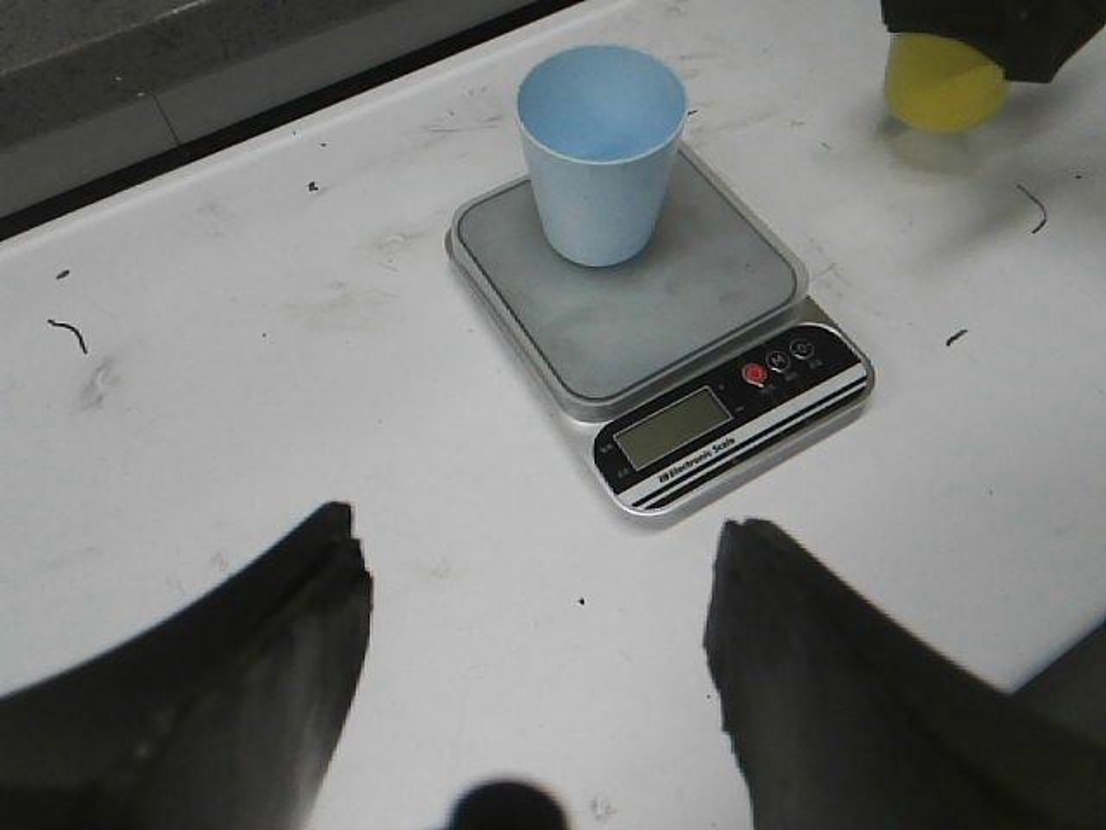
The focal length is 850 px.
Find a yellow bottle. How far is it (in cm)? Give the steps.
Position in the image: (942, 85)
Edge pixels: (887, 73), (1005, 97)
Apparent span = √((1005 - 887)² + (97 - 73)²) = 120 px
Real span ≈ 6.0 cm
Distance from the camera = focal length × real span / apparent span = 850 × 6.0 / 120 = 42.5 cm
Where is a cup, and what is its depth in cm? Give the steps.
Position in the image: (600, 108)
Edge pixels: (602, 45), (602, 265)
Apparent span = 265 - 45 = 220 px
Real span ≈ 10.0 cm
Distance from the camera = focal length × real span / apparent span = 850 × 10.0 / 220 = 38.6 cm
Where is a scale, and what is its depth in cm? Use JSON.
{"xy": [688, 362], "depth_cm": 39.9}
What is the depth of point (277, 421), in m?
0.428
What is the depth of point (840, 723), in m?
0.084
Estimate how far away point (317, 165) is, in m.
0.522
